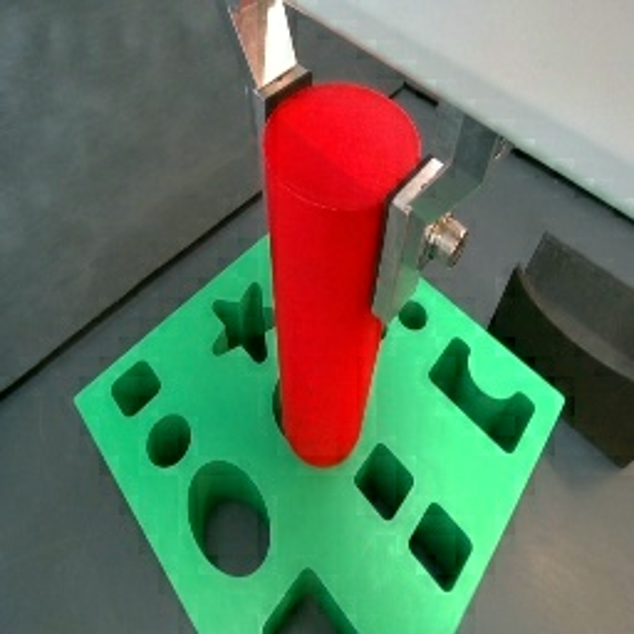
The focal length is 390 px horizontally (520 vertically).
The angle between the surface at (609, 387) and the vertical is 0°.
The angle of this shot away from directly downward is 39°.
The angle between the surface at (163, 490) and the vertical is 90°.
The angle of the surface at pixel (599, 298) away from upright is 39°.
